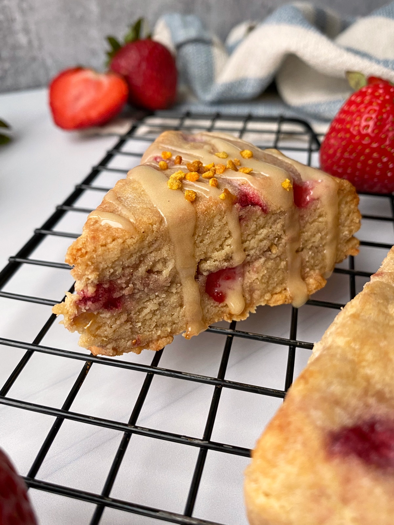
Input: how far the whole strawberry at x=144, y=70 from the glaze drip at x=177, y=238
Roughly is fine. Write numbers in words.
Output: one hundred sixty-two millimetres
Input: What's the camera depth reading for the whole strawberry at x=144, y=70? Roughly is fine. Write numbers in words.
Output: three hundred fifty-six millimetres
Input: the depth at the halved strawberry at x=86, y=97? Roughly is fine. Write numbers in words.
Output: three hundred fifty-two millimetres
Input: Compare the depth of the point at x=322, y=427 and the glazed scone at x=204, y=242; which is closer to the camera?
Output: the point at x=322, y=427
